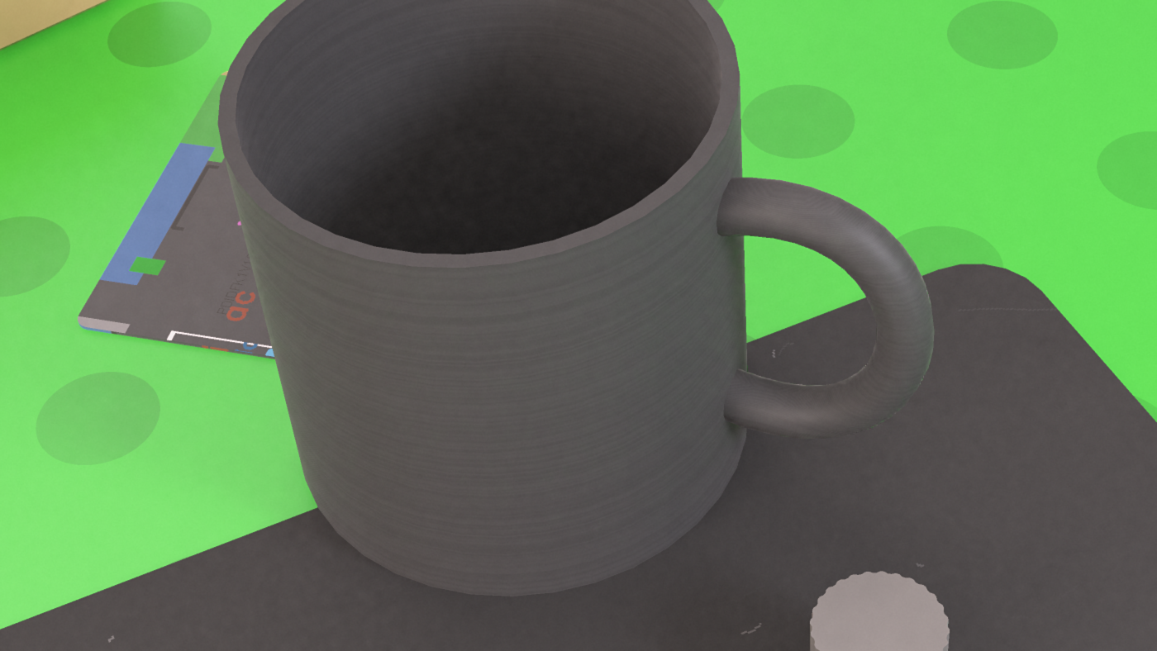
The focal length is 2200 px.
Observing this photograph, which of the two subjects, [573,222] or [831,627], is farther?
[573,222]

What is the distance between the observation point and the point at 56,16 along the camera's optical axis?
535 mm

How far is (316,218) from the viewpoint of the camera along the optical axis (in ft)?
1.396

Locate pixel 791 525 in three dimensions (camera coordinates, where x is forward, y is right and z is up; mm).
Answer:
(414, 40, -38)

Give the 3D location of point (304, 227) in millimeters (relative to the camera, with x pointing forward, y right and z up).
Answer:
(355, -44, 16)

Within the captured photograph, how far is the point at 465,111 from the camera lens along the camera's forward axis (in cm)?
43.4

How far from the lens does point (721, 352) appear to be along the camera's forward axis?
0.394 m

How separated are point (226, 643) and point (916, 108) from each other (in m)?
0.199

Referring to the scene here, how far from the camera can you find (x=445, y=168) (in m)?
0.443

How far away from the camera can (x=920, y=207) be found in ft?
1.549

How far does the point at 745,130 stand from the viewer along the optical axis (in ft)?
1.619

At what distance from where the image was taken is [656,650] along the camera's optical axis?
15.59 inches

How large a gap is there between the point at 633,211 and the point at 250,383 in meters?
0.128

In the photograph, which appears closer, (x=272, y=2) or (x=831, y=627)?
(x=831, y=627)

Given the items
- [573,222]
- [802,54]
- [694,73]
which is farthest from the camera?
[802,54]

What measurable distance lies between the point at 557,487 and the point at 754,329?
8.1 cm

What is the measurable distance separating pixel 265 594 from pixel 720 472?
88 mm

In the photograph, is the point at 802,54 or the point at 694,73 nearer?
the point at 694,73

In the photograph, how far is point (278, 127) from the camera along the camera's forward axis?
0.403 metres

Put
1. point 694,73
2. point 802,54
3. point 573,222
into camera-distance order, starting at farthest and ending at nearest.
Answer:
point 802,54, point 573,222, point 694,73

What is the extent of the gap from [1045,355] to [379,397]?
14.3 centimetres

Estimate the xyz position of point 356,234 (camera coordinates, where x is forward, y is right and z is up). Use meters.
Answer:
(0.440, -0.044, 0.018)

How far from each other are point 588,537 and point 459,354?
0.055m
